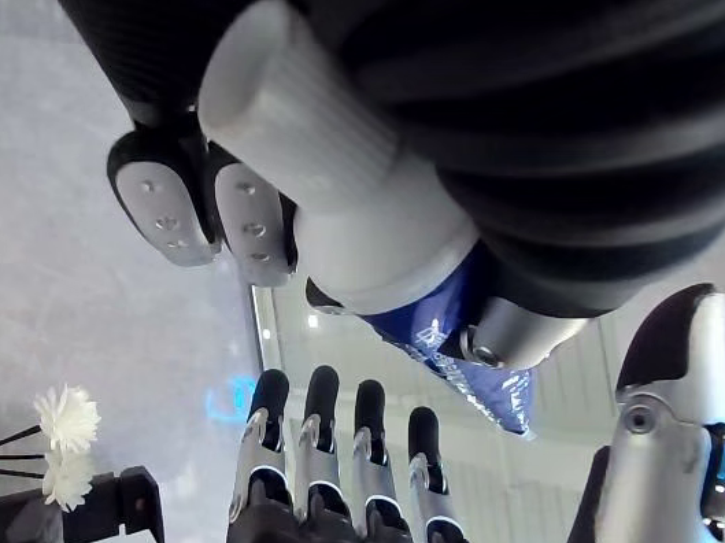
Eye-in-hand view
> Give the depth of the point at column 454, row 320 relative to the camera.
95 mm.
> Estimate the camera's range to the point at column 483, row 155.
55 mm.
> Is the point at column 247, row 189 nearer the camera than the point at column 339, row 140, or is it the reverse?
The point at column 339, row 140.
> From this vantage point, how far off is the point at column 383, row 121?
62 mm.
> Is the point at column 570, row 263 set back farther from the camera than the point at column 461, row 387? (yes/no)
No.
